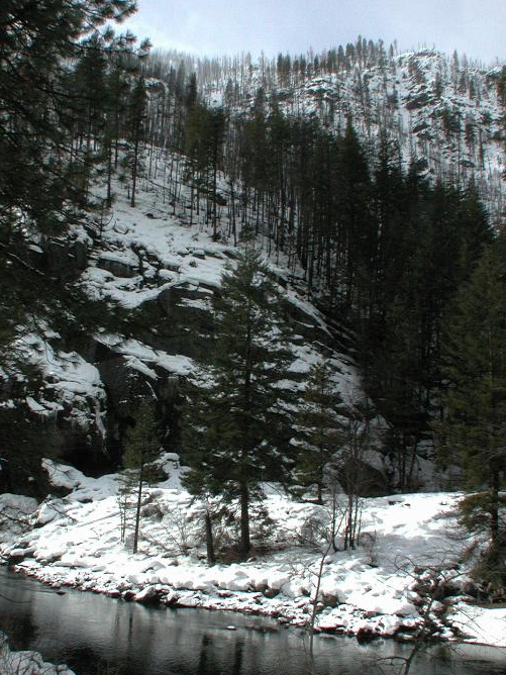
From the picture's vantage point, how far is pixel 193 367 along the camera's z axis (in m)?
36.3

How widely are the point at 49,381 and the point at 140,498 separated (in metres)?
21.6

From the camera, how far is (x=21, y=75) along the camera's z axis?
6519 mm

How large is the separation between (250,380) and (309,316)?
59.8 feet

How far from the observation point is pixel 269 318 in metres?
27.1

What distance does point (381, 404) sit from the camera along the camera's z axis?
119 feet

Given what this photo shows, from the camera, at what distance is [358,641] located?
16908 mm

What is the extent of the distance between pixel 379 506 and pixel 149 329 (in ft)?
73.5

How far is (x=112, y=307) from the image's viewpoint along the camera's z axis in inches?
278

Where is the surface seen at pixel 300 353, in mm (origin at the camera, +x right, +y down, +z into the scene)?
(3177, 1114, 39886)

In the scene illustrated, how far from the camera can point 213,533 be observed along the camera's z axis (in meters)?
26.5

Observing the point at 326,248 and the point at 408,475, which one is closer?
the point at 408,475

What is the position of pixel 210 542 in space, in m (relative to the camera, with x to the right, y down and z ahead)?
(-1.85, 8.92, 24.78)

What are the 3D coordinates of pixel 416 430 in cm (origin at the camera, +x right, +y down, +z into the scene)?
(989, 572, 3580)

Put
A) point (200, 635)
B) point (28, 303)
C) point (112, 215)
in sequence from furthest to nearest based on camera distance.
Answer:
point (200, 635) > point (112, 215) > point (28, 303)

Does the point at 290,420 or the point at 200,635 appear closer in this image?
the point at 200,635

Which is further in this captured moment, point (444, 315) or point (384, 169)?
point (384, 169)

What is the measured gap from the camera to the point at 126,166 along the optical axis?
24.5 feet

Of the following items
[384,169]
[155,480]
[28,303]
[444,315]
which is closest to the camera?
[28,303]

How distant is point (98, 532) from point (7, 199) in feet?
82.8

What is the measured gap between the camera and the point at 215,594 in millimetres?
21542

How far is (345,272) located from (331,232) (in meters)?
4.22

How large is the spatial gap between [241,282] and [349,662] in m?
16.8
